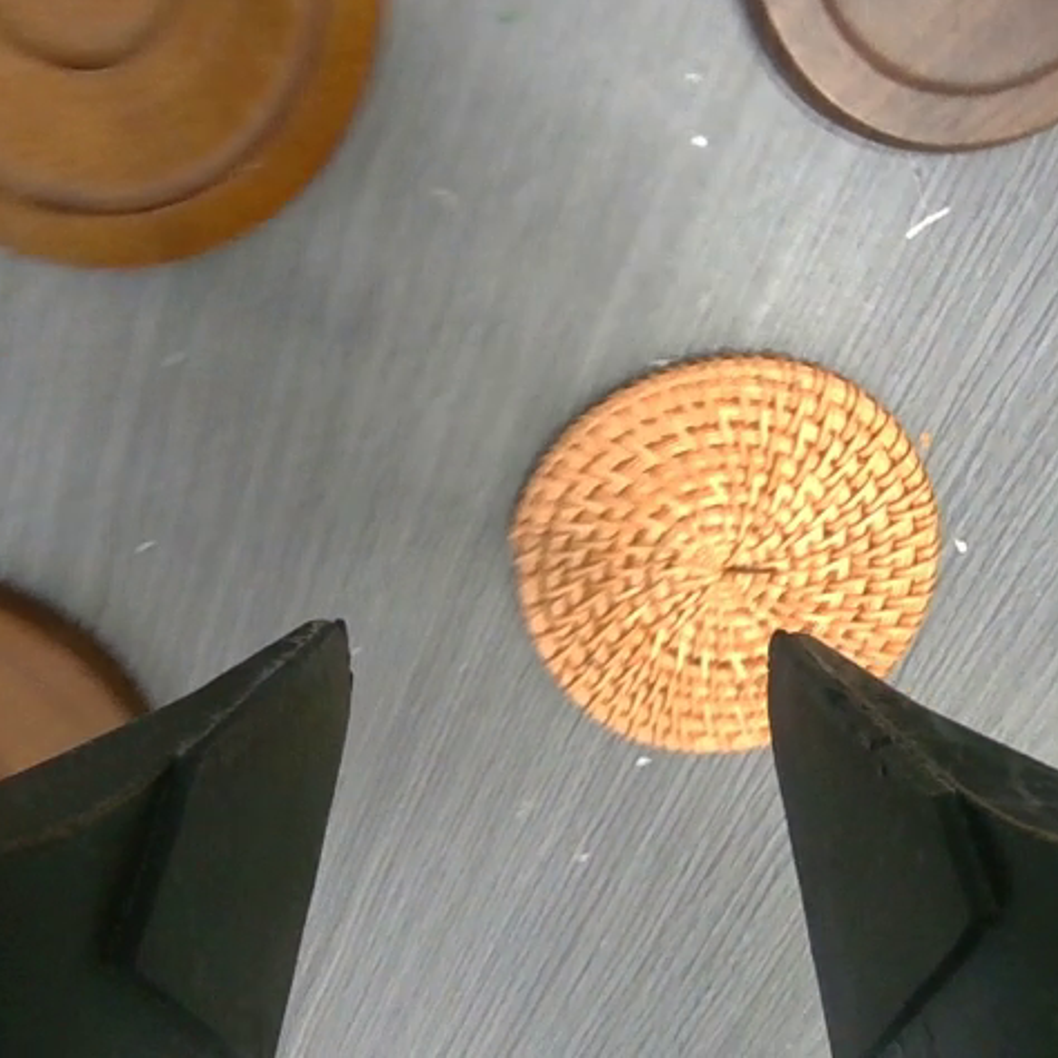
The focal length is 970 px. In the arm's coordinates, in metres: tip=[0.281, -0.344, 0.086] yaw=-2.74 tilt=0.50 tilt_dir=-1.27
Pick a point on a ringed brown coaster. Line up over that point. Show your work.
Ringed brown coaster: at (726, 521)
Where the gripper would land: (542, 499)
Offset right in the picture: about 0.041 m
Offset up in the picture: about -0.006 m
Picture right, in the arm's axes = (cos(yaw), sin(yaw)) = (cos(-2.74), sin(-2.74)) = (-0.920, -0.391)
Picture up, in the arm's axes = (-sin(yaw), cos(yaw)) = (0.391, -0.920)
Move = offset right * picture right + offset up * picture up = 0.041 * (-0.920, -0.391) + (-0.006) * (0.391, -0.920) = (-0.040, -0.011) m
Goal = tip + move = (0.281, -0.344) + (-0.040, -0.011) = (0.241, -0.355) m
Length of the move = sqrt((-0.040)^2 + (-0.011)^2) = 0.041 m
Lined up already (within 0.02 m)? 0.041 >= 0.02, so no
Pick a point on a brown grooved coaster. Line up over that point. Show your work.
Brown grooved coaster: at (108, 119)
Where the gripper would land: (542, 499)
Offset right in the picture: about -0.078 m
Offset up in the picture: about 0.077 m
Picture right, in the arm's axes = (cos(yaw), sin(yaw)) = (cos(-2.74), sin(-2.74)) = (-0.920, -0.391)
Picture up, in the arm's axes = (-sin(yaw), cos(yaw)) = (0.391, -0.920)
Move = offset right * picture right + offset up * picture up = -0.078 * (-0.920, -0.391) + 0.077 * (0.391, -0.920) = (0.102, -0.040) m
Goal = tip + move = (0.281, -0.344) + (0.102, -0.040) = (0.383, -0.384) m
Length of the move = sqrt(0.102^2 + (-0.040)^2) = 0.110 m
Lined up already (within 0.02 m)? 0.110 >= 0.02, so no
